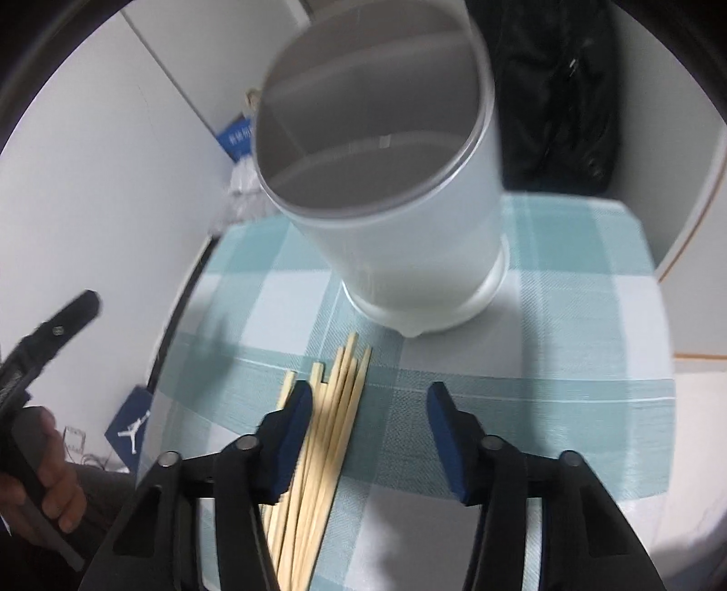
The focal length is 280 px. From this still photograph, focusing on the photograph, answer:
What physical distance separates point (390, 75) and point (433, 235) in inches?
2.88

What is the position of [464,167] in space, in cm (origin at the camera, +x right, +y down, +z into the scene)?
(2.7, -4.4, 7.2)

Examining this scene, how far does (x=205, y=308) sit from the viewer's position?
0.841ft

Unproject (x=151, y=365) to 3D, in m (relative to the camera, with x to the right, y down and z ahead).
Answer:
(-0.849, 0.197, 0.818)

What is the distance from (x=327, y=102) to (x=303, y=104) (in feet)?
0.040

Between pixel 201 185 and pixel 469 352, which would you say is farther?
pixel 201 185

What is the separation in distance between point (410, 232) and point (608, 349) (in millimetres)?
138

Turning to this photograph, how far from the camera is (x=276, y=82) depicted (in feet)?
0.303

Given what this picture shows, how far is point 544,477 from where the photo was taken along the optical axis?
64 millimetres

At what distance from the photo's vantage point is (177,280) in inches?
36.31

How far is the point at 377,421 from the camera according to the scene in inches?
6.02

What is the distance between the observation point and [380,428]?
0.150m

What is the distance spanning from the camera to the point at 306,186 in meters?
0.100

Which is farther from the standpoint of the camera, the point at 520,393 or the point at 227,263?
the point at 227,263

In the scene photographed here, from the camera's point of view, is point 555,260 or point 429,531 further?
point 555,260

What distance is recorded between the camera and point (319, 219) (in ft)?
0.284

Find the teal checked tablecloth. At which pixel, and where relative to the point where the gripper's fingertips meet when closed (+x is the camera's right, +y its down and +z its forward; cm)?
(568, 364), offset (10.9, -0.9, -0.1)

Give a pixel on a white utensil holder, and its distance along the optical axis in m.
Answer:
(400,218), 0.082 m

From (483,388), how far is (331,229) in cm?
11.4
